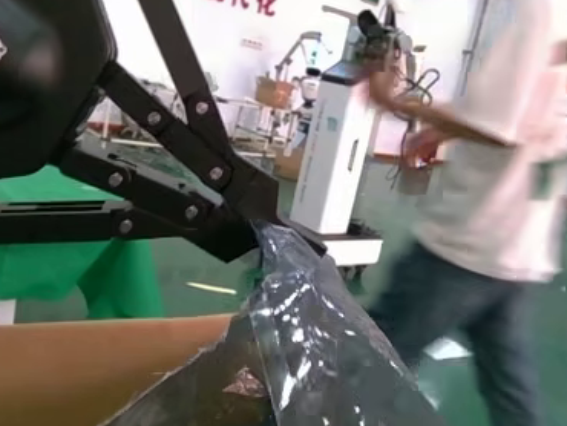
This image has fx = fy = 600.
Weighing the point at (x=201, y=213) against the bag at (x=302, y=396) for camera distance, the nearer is the bag at (x=302, y=396).
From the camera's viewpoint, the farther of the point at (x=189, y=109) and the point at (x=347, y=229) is the point at (x=347, y=229).
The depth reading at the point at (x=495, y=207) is 52 inches.
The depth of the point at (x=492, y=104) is 50 inches.
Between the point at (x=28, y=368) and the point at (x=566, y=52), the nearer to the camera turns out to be the point at (x=28, y=368).
